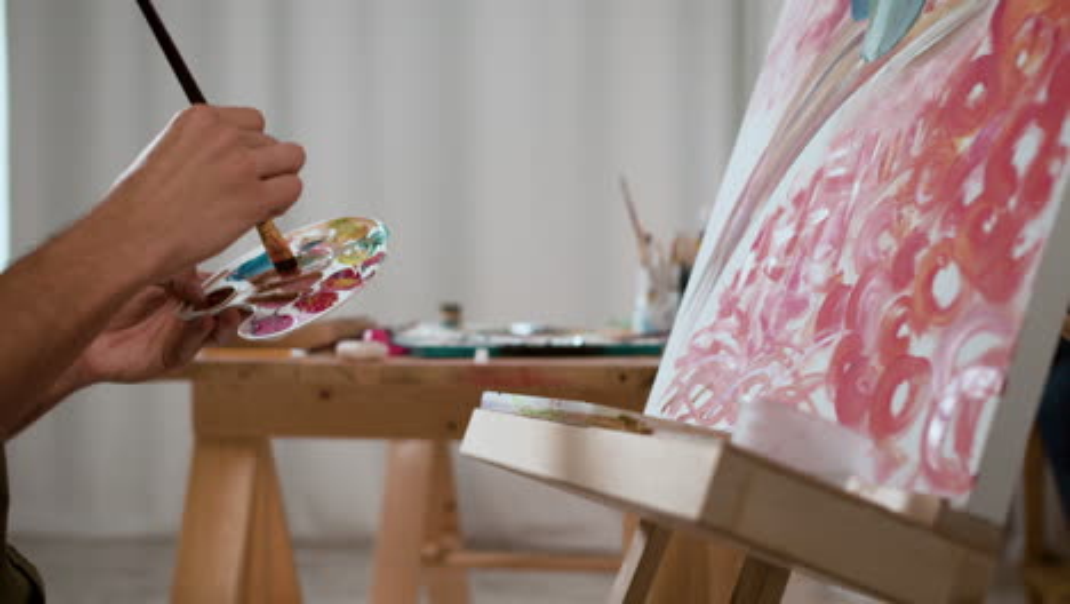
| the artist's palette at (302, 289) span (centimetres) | 16 |
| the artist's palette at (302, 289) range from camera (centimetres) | 130 |
